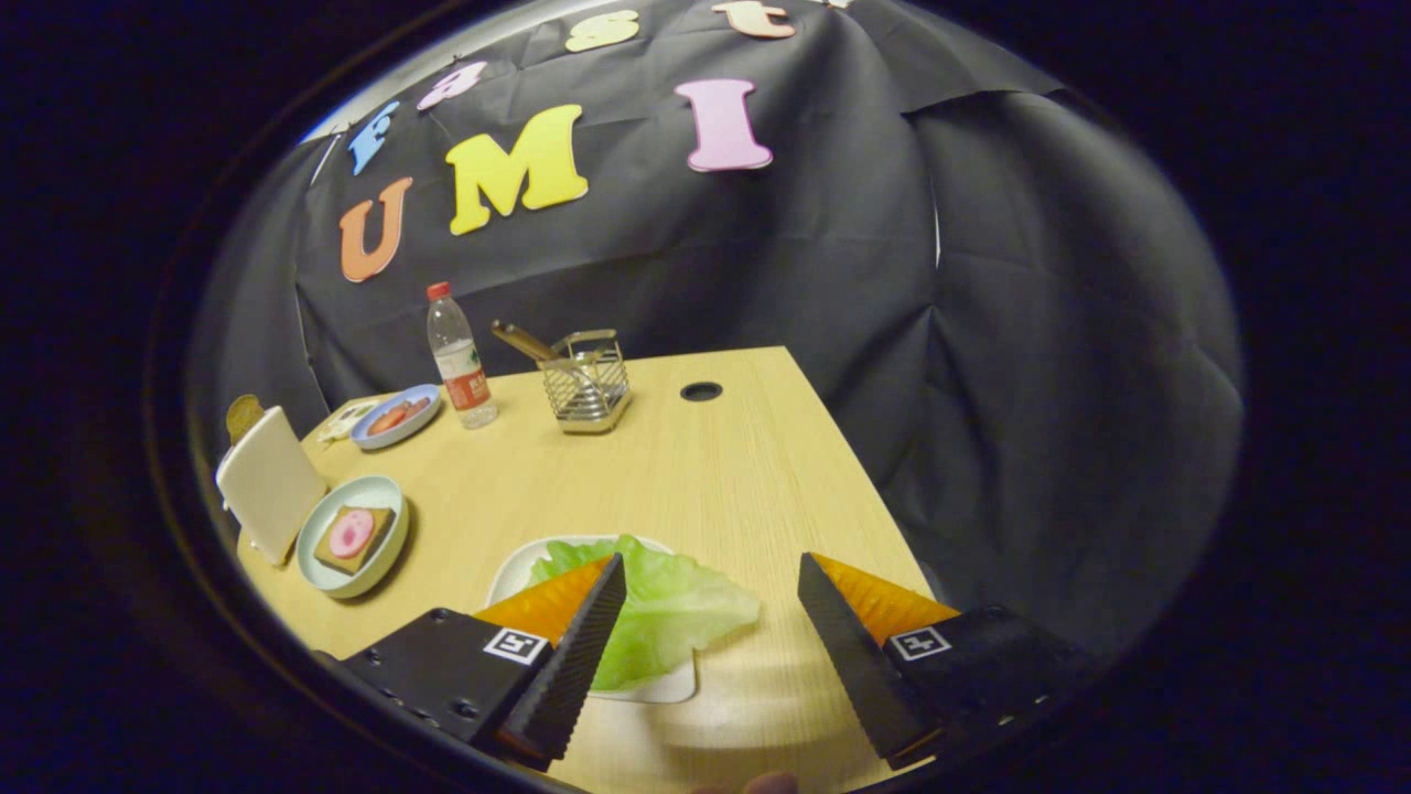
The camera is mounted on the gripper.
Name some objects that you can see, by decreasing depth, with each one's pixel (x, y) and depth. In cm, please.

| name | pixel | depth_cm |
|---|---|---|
| plastic water bottle | [451, 341] | 36.7 |
| green lettuce leaf | [675, 605] | 15.8 |

